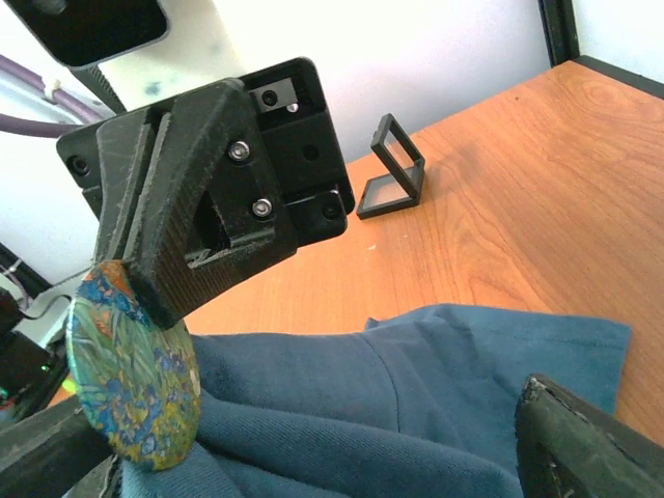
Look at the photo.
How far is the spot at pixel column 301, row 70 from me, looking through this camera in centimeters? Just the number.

14.7

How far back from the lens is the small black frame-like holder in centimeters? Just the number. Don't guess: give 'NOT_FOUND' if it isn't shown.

39.5

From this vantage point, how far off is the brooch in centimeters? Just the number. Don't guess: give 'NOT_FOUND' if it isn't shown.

7.5

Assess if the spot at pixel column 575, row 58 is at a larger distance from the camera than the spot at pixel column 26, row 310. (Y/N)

N.

